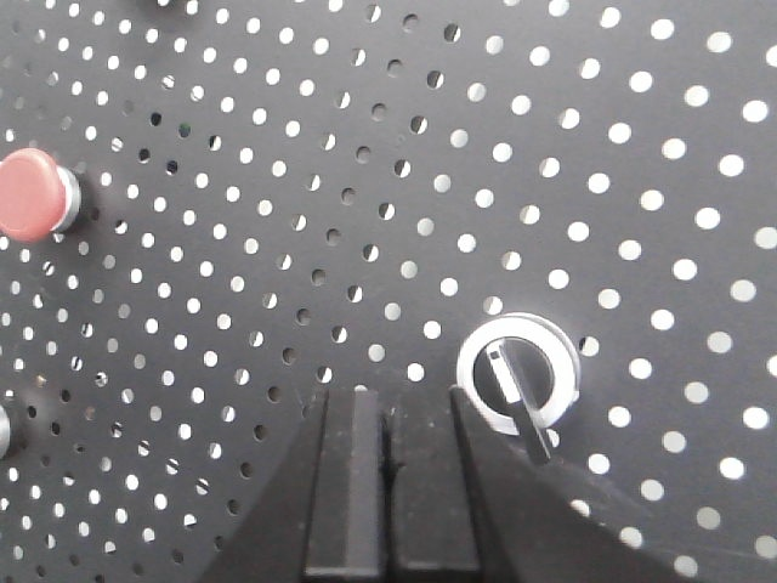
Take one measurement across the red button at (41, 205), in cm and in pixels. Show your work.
True size ≈ 3.9 cm
Edges: (41, 151), (41, 238)
Size in pixels = 238 - 151 = 87 px
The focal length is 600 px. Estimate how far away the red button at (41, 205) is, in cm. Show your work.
Depth = focal length * true size / size in pixels = 600 * 3.9 / 87 = 26.9 cm
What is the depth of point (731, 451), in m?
0.183
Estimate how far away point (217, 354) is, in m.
0.248
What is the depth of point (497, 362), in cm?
19.7
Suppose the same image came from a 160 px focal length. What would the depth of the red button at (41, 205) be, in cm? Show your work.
Depth = focal length * true size / size in pixels = 160 * 3.9 / 87 = 7.2 cm
